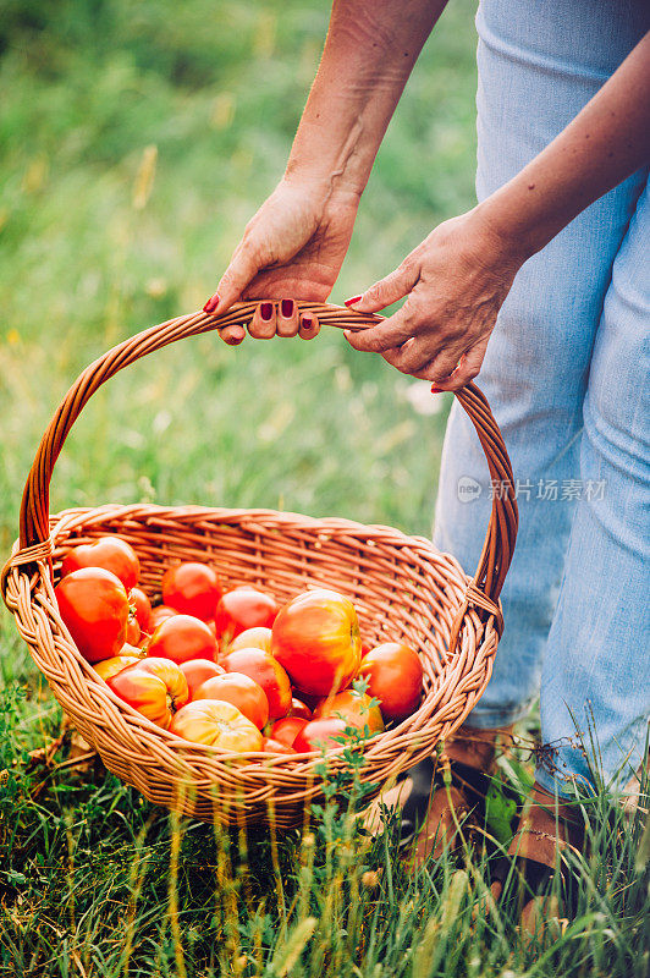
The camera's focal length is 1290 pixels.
From the lens, the surface at (x=33, y=829) is about 1032 mm away.
Out of the surface at (x=379, y=543) and the basket handle, the one further from the camera is the surface at (x=379, y=543).
The red tomato @ (x=318, y=641) lies at roughly 1024 mm from the camera.
